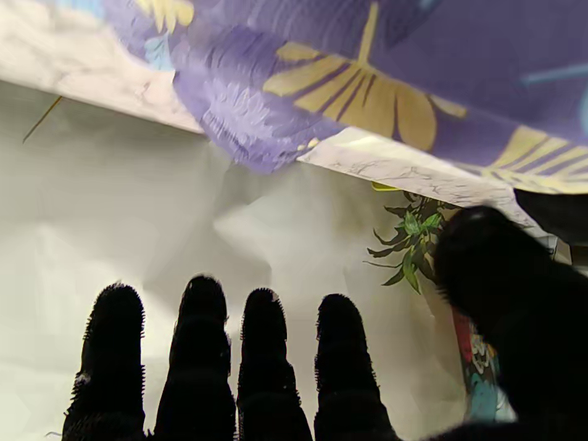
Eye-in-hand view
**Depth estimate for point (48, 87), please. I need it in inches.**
About 16.8 in.

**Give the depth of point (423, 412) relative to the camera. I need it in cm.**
About 87.2 cm.

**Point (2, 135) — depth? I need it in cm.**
About 48.2 cm.

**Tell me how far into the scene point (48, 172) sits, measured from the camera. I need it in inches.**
About 20.1 in.

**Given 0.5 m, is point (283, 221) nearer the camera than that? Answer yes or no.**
No.

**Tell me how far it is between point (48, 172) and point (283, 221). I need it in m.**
About 0.515 m.

